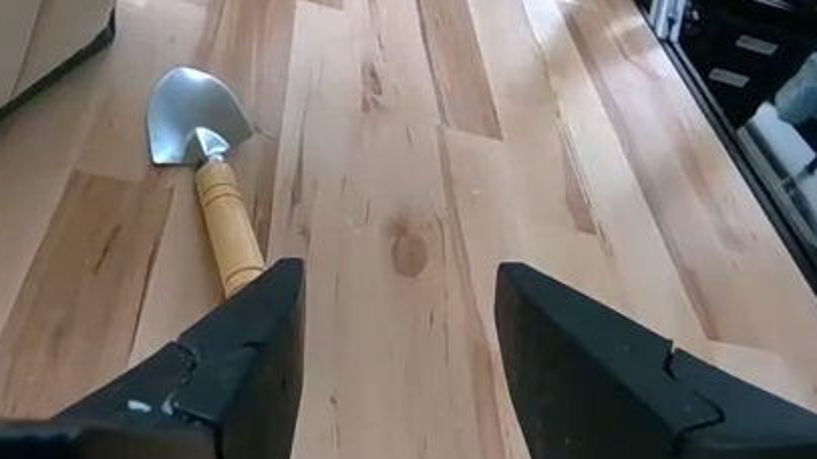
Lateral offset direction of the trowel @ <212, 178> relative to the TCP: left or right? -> Left
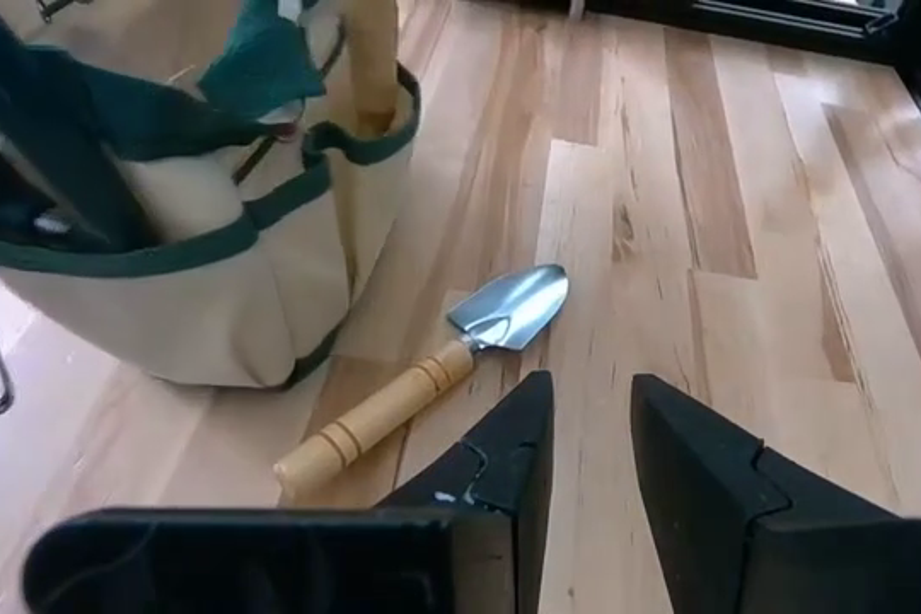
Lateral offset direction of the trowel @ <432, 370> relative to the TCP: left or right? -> Left
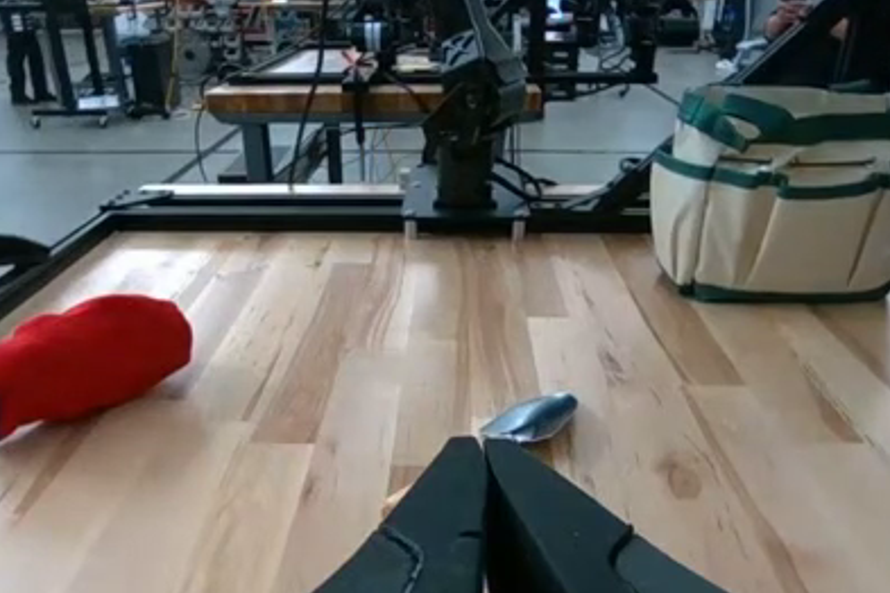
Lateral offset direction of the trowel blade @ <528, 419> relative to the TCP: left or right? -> Right
